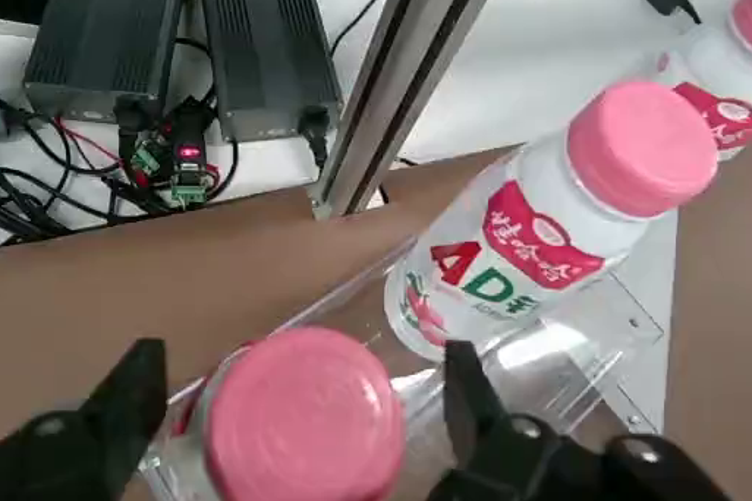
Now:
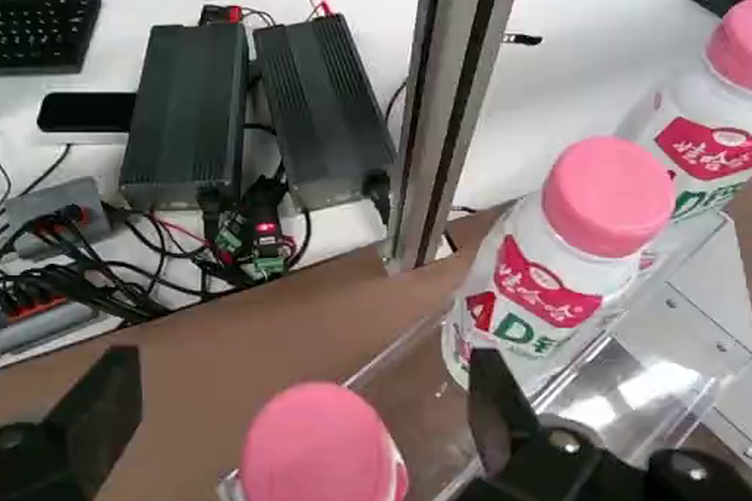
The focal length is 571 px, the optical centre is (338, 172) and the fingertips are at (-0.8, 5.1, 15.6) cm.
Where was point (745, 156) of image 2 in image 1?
[740, 132]
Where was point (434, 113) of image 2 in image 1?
[409, 47]
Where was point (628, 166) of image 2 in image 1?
[674, 116]
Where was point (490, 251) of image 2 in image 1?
[476, 198]
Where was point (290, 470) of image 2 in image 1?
[281, 434]
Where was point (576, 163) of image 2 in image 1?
[620, 106]
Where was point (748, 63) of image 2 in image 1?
out of view
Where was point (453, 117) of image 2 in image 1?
[428, 55]
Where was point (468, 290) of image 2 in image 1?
[435, 240]
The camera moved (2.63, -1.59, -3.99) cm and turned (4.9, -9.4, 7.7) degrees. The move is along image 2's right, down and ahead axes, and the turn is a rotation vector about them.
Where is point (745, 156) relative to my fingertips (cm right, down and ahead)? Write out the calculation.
In image 1: (740, 132)
Lens distortion: small
Corrected for the turn = (740, 132) rotated by (-4.9, 9.4, -7.7) degrees = (889, 111)
Disparity in x = 889 - 745 = 144 px
Pixels from centre = 889 - 338 = 551 px
Depth = (focal length * move right - pixels from centre * move ahead) / disparity = (571 * 2.63 - 551 * (-3.99)) / 144 = (1501.73 - (-2198.49)) / 144 = 3700.22 / 144 = 25.7 cm
Right of the camera ~ 18.6 cm
Down from the camera ~ -0.7 cm
Offset = (right, down, depth) - fingertips = (18.6, -0.7, 25.7) - (-0.8, 5.1, 15.6) = (19.4, -5.8, 10.1) cm
Between the fingers? no
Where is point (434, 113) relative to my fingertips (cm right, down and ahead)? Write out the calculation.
In image 1: (409, 47)
Lens distortion: small
Corrected for the turn = (409, 47) rotated by (-4.9, 9.4, -7.7) degrees = (490, 79)
Disparity in x = 490 - 434 = 56 px
Pixels from centre = 490 - 338 = 152 px
Depth = (focal length * move right - pixels from centre * move ahead) / disparity = (571 * 2.63 - 152 * (-3.99)) / 56 = (1501.73 - (-606.48)) / 56 = 2108.21 / 56 = 37.6 cm
Right of the camera = (x - centre x) * depth / focal length = (434 - 338) * 37.6 / 571 = 6.3 cm
Down from the camera = (y - centre y) * depth / focal length = (113 - 172) * 37.6 / 571 = -3.9 cm
Offset = (right, down, depth) - fingertips = (6.3, -3.9, 37.6) - (-0.8, 5.1, 15.6) = (7.1, -9.0, 22.0) cm
Between the fingers? no
